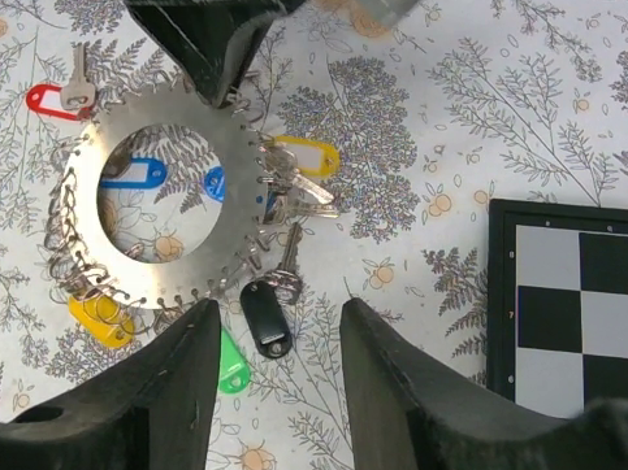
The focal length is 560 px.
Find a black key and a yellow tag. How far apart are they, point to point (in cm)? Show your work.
Black key: pixel (263, 313), depth ≈ 33.8 cm
Yellow tag: pixel (109, 325), depth ≈ 34.5 cm
Difference in the image plane ≈ 9.5 cm
Depth difference = 34.5 − 33.8 = 0.7 cm
Straight-line distance = √(difference in the image plane² + depth difference²) = √(9.5² + 0.7²) = 9.5 cm
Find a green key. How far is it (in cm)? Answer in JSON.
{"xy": [233, 364], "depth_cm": 33.5}
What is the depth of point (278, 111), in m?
0.380
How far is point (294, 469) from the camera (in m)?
0.320
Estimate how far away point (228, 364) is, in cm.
33.5
